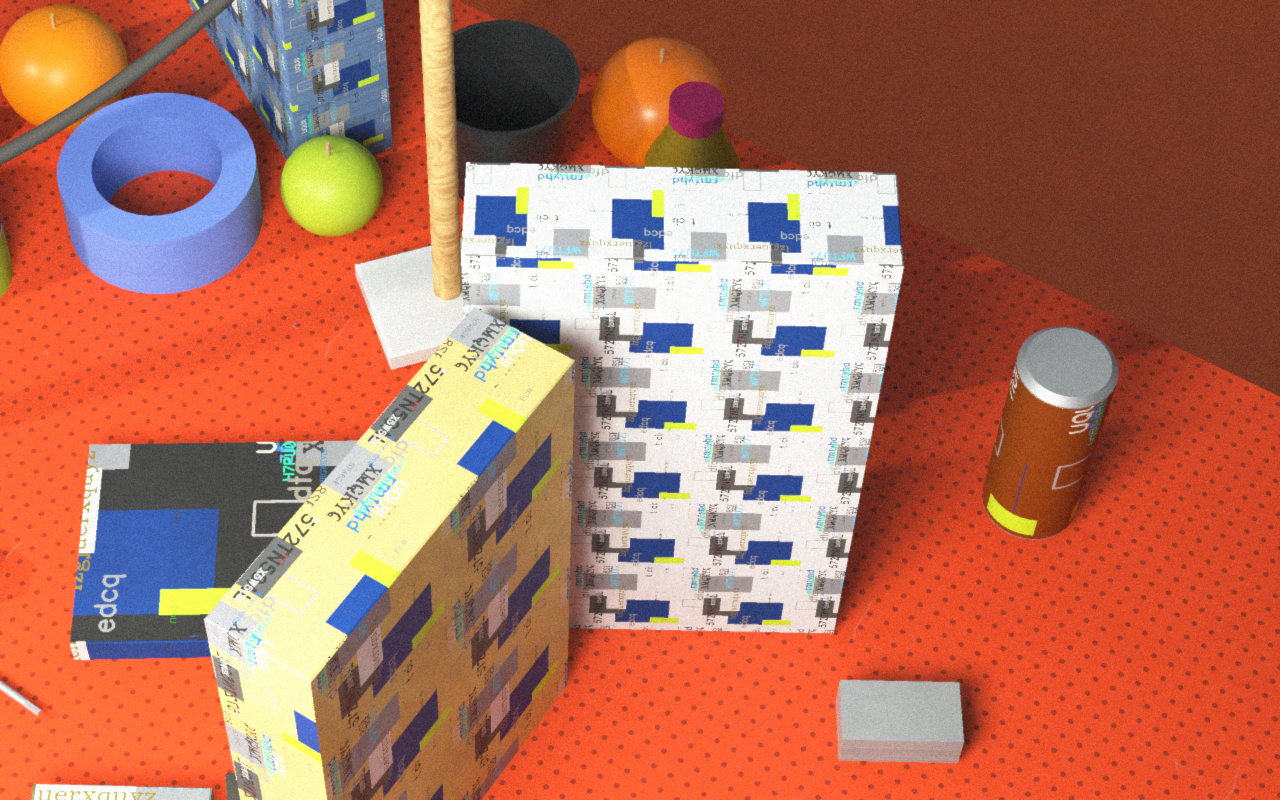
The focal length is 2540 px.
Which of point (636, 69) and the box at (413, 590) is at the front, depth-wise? the box at (413, 590)
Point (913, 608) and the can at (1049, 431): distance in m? 0.13 m
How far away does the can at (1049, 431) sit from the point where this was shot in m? 1.33 m
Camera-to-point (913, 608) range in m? 1.39 m
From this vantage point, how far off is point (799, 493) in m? 1.26 m
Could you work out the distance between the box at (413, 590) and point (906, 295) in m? 0.53 m
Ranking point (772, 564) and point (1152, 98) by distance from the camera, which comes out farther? point (1152, 98)
